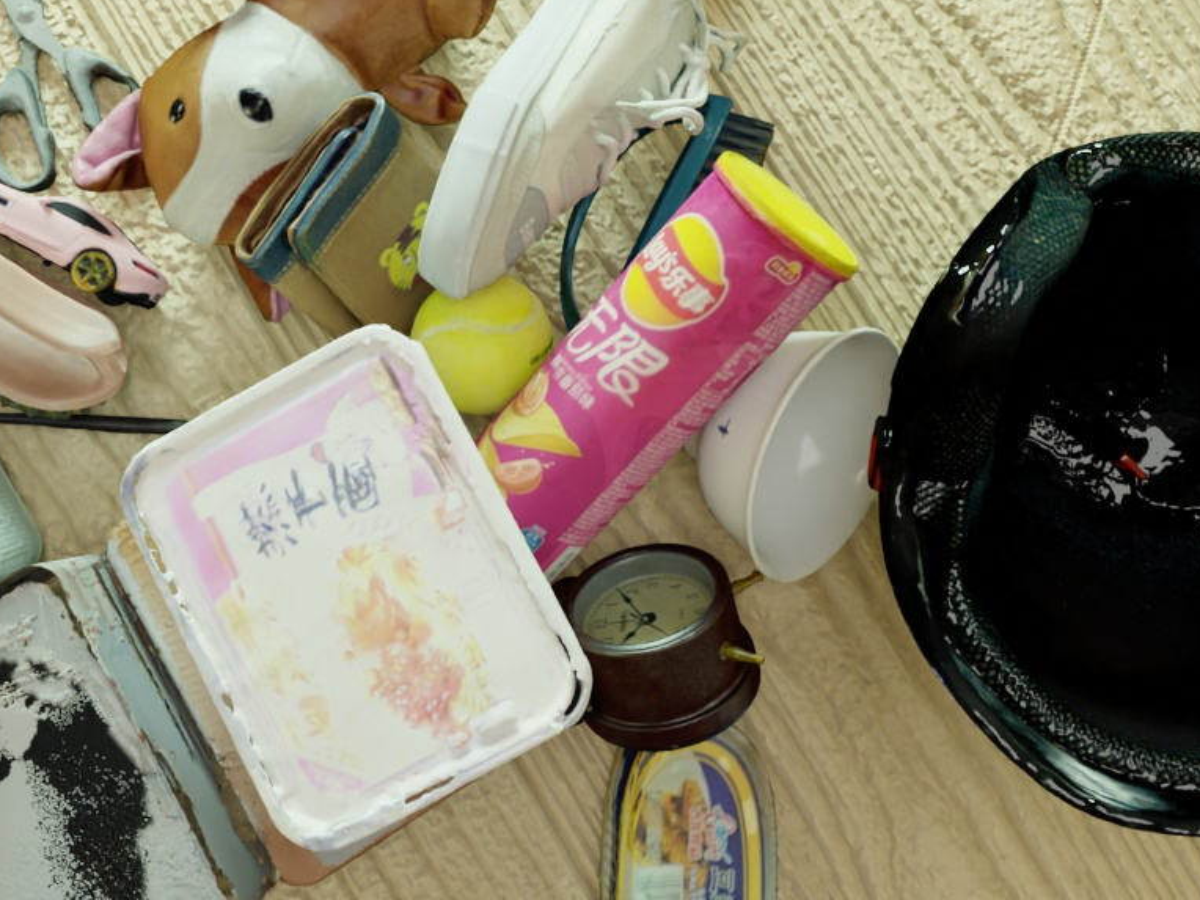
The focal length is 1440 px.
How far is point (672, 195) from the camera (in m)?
0.643
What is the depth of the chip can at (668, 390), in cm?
60.8
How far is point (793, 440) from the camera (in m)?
0.615
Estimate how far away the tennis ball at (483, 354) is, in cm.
65.6
